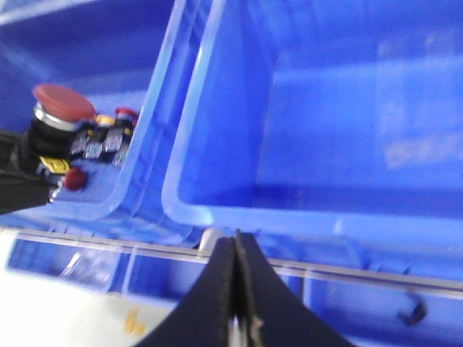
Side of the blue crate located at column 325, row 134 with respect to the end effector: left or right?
Right.
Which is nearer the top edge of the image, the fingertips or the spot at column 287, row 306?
The fingertips.
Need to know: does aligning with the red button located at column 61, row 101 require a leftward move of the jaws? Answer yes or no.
Yes.
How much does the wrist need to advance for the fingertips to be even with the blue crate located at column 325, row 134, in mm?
335 mm.
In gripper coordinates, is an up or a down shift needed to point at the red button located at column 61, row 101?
Up.
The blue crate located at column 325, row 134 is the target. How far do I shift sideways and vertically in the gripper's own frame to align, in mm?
115 mm right and 49 mm down.
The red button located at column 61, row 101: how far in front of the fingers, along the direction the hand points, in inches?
4.9 in.
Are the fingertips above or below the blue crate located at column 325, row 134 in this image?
Below.
